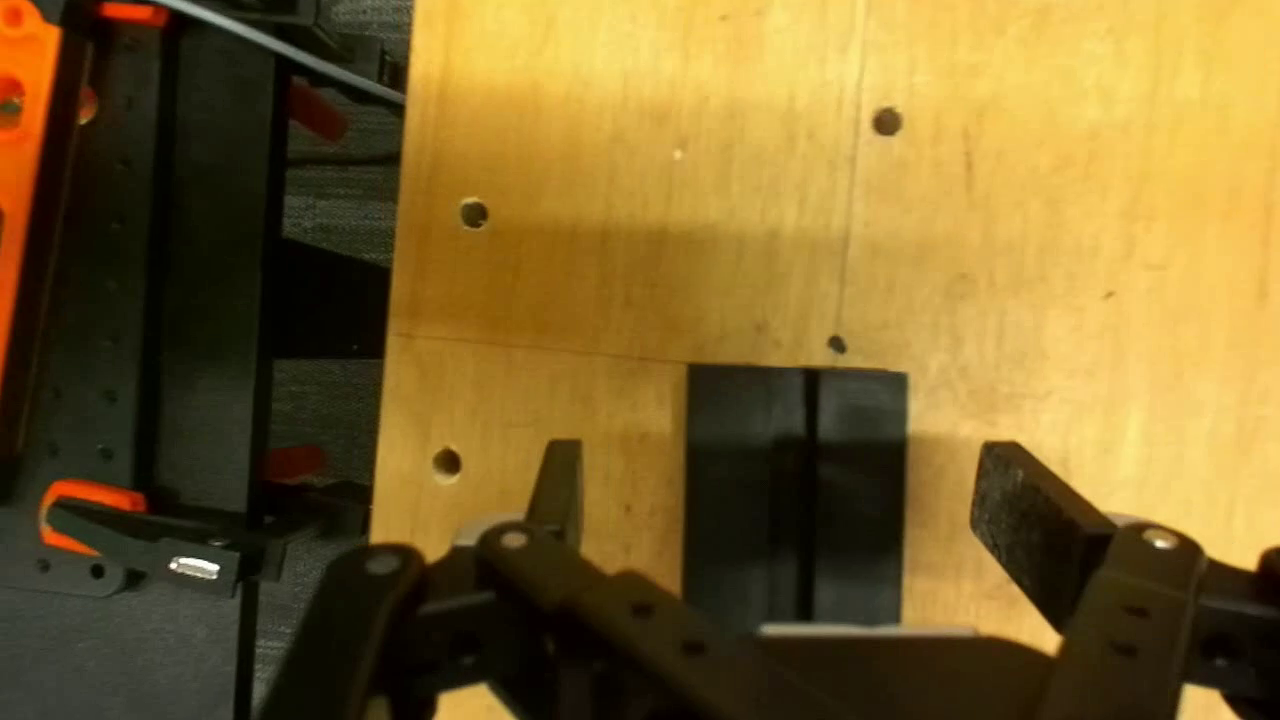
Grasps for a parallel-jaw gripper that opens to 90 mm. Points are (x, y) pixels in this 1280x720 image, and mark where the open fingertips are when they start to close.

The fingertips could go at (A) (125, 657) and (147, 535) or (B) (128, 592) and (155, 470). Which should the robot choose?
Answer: B

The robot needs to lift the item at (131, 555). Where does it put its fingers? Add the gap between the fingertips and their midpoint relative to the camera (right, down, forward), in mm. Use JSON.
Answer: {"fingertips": [[142, 461], [160, 615]], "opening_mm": 68, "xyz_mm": [-212, 76, 316]}

